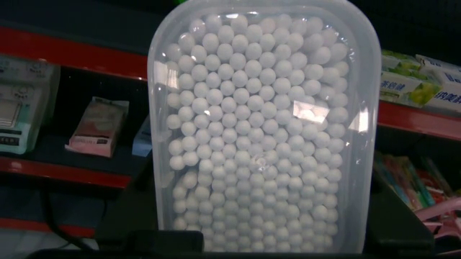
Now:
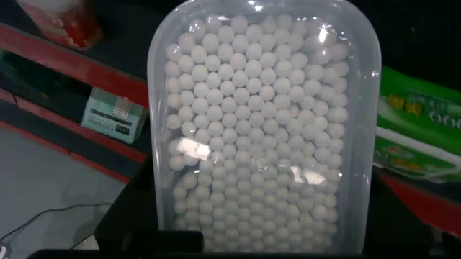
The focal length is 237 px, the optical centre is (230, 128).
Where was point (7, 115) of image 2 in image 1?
out of view
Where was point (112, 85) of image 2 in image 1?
out of view
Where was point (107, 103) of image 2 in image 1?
out of view
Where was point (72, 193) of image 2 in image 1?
out of view
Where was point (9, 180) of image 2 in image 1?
out of view
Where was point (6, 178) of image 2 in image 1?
out of view
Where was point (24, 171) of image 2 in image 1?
out of view
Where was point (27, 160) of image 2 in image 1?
out of view
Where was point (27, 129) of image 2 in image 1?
out of view
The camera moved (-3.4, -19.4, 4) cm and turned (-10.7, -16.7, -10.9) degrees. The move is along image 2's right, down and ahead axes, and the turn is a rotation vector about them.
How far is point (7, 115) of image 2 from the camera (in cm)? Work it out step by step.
Match in image 1: out of view, so can't triangulate
Depth by eye ~ 116.7 cm
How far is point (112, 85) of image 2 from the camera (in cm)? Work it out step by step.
Match in image 1: out of view, so can't triangulate
Depth by eye ~ 36.5 cm
